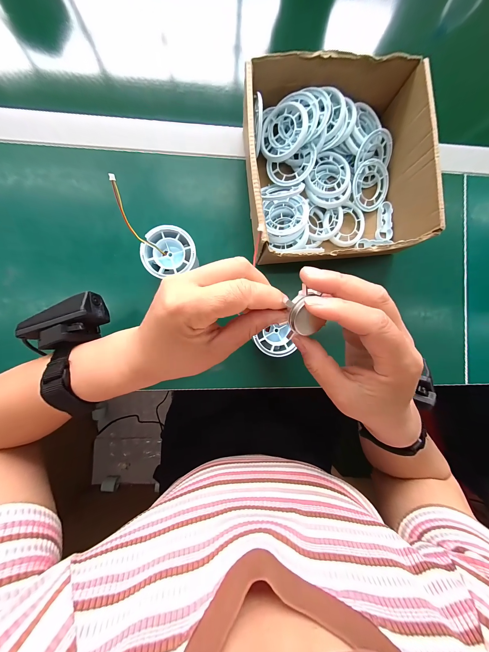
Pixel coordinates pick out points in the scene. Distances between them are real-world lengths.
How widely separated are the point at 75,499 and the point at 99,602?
1.06m

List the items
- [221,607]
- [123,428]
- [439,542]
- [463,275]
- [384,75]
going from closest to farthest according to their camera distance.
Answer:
[221,607]
[439,542]
[384,75]
[463,275]
[123,428]

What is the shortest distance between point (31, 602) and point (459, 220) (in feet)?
1.87

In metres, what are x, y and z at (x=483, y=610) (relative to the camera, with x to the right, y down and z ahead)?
(0.151, 0.180, 0.137)

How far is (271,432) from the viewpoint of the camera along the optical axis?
0.53m

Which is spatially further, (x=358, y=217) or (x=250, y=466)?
(x=358, y=217)

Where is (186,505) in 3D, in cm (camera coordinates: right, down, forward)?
(-5.3, 16.4, 19.8)

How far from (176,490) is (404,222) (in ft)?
1.32

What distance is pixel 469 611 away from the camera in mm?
139

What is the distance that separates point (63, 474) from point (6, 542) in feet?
3.00

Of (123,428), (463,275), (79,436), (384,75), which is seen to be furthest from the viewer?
(123,428)

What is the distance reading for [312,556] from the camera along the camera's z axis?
0.17 metres

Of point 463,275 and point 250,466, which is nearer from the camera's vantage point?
point 250,466

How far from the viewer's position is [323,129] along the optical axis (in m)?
0.25

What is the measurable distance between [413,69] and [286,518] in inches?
18.54

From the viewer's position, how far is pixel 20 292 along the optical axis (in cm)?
26.2

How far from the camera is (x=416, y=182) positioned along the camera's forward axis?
0.25 meters

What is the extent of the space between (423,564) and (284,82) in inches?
18.35

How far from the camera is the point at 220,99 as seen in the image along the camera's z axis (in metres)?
0.28

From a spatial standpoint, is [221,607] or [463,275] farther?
[463,275]

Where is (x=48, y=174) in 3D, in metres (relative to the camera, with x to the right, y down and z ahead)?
(-0.237, -0.183, 0.262)

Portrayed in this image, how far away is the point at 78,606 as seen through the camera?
13.2 centimetres

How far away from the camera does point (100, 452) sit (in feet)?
3.02
